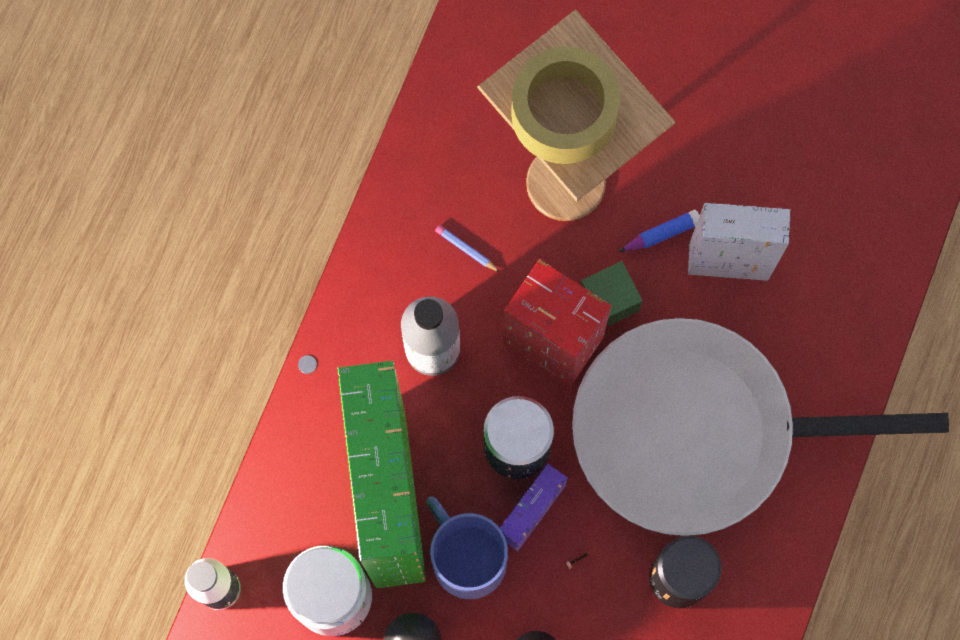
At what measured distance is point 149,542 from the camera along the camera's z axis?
288.8 centimetres

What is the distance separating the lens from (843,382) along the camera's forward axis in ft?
7.31

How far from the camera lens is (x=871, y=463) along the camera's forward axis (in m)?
2.91

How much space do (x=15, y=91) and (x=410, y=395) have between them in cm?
111.9

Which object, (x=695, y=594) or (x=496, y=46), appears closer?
(x=695, y=594)

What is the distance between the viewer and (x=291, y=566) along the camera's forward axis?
2051mm

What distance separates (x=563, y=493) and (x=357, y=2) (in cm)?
114.1

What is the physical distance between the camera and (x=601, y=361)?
2.19 m

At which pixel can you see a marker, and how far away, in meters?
(663,231), 2.249 meters

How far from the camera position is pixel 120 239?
2990 mm

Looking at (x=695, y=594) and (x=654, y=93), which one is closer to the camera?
(x=695, y=594)

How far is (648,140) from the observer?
200.1 centimetres

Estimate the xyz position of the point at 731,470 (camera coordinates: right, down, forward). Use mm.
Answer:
(278, 166, 2202)

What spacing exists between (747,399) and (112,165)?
1.21 metres

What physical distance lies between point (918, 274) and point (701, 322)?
26.4 cm

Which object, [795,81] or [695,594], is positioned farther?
[795,81]

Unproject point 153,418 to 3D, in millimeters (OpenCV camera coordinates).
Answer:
(-480, 145, 2929)

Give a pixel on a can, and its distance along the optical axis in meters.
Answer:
[685,572], 2.060 meters

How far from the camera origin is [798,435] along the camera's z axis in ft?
7.13
